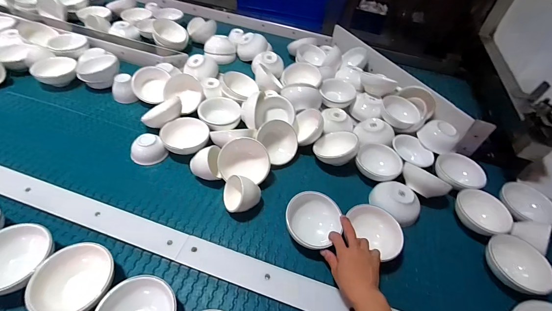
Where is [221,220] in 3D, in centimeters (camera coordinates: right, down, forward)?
(-11.5, 13.6, 57.8)

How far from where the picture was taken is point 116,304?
0.413m

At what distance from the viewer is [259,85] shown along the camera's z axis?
2.714ft

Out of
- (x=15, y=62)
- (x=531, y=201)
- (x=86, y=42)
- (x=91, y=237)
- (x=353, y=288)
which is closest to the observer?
(x=353, y=288)

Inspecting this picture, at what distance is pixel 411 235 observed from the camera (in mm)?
598

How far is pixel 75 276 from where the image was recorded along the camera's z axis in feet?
1.440

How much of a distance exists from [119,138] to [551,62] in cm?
118.0

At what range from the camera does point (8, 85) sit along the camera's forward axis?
0.784 meters

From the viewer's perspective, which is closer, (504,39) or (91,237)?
(91,237)

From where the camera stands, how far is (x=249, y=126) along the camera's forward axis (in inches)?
28.26

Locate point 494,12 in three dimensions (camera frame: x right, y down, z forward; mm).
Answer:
(811, -530, 1014)

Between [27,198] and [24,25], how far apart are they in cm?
69.0

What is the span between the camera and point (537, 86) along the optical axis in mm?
763

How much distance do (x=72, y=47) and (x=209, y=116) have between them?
558 mm

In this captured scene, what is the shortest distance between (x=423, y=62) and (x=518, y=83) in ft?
1.116

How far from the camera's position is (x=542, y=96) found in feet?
2.385

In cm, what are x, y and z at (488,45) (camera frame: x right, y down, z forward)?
(79.2, -40.9, 102.2)

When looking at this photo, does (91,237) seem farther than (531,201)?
No

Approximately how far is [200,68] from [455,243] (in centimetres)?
83.9

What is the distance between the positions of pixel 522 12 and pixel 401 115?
0.590 m

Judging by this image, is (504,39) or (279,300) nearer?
(279,300)

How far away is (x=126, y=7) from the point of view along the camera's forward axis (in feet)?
3.525

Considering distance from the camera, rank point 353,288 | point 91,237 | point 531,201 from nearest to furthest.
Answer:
point 353,288, point 91,237, point 531,201
